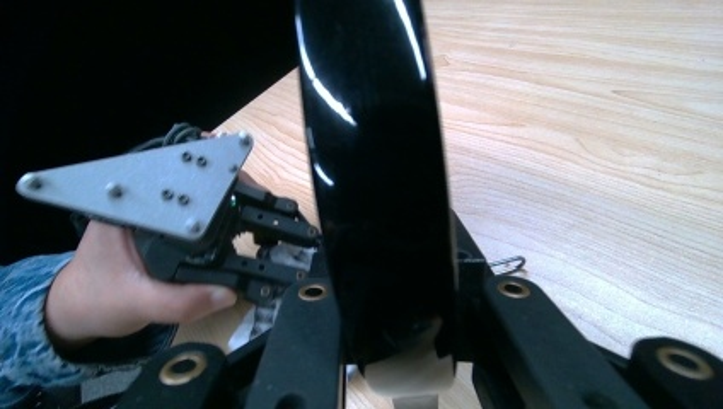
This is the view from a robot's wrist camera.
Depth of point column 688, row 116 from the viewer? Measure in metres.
0.258 m
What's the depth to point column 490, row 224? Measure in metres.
0.258 m
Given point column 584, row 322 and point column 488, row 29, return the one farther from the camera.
point column 488, row 29
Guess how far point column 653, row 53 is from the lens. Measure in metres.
0.311 m
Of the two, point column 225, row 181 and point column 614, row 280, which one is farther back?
point column 614, row 280
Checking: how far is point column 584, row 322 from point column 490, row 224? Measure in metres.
0.085 m
